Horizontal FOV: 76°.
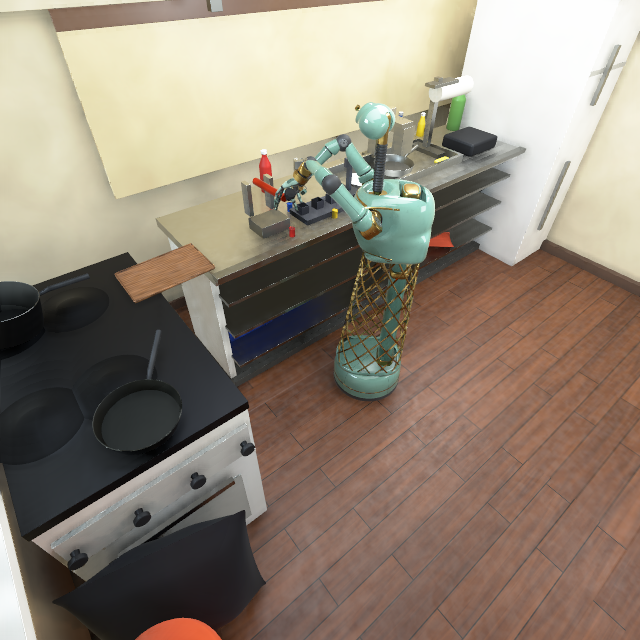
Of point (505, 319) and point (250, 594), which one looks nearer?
point (250, 594)

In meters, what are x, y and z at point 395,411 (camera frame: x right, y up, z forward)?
(0.440, -0.533, 2.397)

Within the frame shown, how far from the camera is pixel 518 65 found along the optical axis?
2.755 meters

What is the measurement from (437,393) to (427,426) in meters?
0.251

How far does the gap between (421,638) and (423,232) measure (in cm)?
163.4

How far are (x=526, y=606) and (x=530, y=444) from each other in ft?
2.620

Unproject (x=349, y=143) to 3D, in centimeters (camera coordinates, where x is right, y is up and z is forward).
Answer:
(13.0, 77.9, 181.6)

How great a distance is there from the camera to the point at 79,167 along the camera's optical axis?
2.171 metres

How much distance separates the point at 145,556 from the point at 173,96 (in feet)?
7.087

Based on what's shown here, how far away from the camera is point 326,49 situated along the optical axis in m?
2.623

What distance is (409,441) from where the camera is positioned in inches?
88.87

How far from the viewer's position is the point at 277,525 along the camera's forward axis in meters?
1.933

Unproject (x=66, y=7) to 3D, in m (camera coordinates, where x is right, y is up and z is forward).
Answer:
(-1.081, 1.333, 1.755)

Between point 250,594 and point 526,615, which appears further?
point 526,615

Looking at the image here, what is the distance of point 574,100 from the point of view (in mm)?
2589

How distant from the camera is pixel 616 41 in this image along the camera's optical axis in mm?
2459

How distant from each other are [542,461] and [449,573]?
0.806m

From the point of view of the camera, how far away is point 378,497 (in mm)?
2033

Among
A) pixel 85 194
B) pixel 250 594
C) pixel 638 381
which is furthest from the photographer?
pixel 638 381

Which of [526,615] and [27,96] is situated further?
[27,96]

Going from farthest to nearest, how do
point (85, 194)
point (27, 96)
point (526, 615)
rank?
point (85, 194) → point (27, 96) → point (526, 615)

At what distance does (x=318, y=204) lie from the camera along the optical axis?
2.209 meters

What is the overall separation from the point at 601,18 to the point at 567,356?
6.501ft
